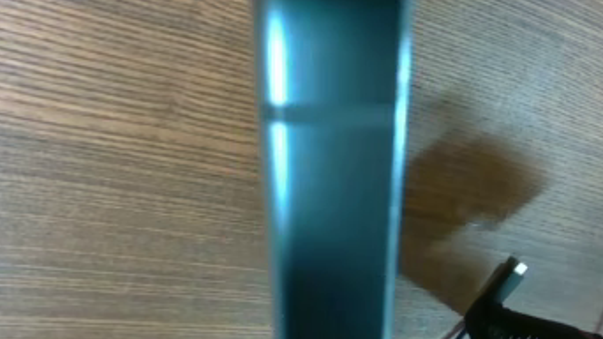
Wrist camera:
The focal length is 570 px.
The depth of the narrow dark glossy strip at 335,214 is 4 cm.
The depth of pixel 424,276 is 31 cm.
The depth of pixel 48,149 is 23 cm.
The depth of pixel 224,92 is 24 cm.
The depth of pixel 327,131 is 4 cm.
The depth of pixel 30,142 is 23 cm.
